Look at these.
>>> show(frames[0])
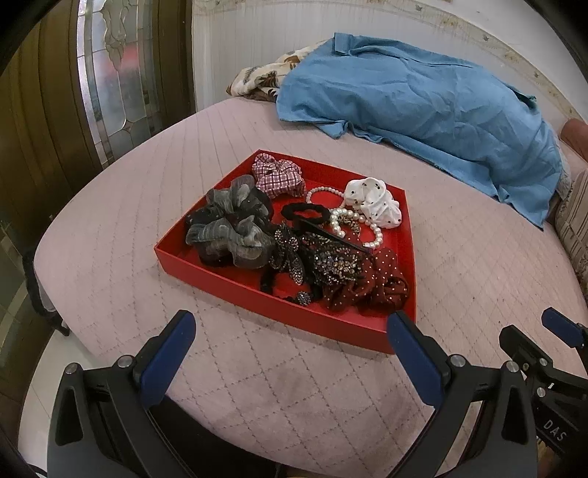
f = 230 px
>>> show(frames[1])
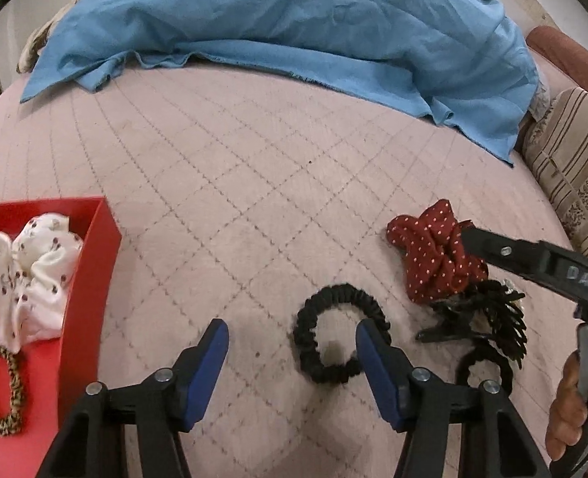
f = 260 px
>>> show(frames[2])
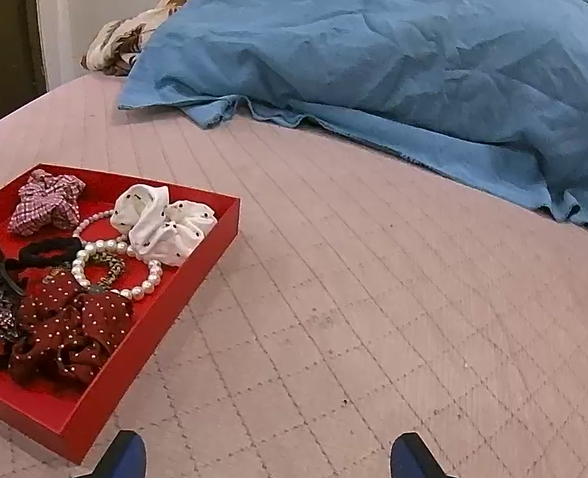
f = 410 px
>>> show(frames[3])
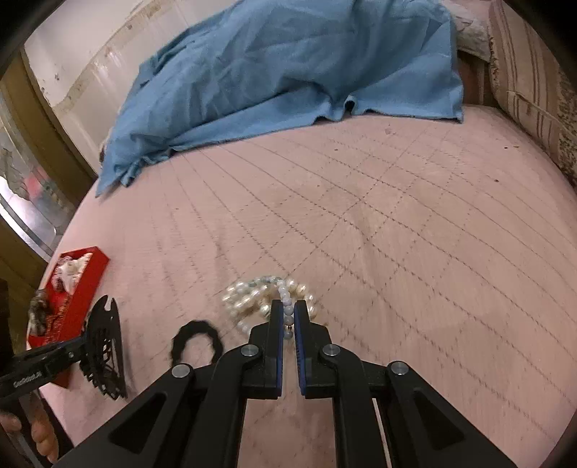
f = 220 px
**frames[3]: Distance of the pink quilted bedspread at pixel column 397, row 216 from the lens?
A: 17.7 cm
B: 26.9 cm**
A

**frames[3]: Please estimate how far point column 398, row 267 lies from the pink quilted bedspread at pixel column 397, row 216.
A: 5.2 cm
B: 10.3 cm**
A

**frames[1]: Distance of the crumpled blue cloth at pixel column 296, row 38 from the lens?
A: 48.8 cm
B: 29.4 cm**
B

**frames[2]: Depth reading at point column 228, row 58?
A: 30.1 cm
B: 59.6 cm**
B

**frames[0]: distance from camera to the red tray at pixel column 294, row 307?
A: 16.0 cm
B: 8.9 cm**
A

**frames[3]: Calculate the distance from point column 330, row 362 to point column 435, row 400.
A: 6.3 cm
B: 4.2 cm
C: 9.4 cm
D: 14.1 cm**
B

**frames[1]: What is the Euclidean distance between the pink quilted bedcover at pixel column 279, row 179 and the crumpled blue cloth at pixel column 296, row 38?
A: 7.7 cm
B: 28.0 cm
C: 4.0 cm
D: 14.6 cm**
B

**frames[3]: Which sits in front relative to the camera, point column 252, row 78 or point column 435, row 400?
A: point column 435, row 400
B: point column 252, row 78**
A

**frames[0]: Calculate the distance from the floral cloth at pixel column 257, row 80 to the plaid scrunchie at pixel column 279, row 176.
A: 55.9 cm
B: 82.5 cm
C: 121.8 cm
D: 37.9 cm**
A

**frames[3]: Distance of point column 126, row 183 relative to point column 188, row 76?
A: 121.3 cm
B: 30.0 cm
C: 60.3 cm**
B

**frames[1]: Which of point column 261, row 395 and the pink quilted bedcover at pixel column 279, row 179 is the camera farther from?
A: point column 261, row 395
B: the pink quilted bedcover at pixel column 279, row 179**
B

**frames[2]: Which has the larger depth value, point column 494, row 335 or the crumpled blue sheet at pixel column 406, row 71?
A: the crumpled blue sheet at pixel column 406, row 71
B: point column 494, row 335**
A

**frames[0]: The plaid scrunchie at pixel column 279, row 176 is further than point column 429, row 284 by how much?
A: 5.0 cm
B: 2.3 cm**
A

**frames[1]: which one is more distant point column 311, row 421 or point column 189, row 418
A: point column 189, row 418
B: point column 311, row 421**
B

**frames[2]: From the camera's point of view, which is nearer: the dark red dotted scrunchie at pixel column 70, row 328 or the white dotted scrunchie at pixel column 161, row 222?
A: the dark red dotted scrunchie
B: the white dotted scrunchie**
A

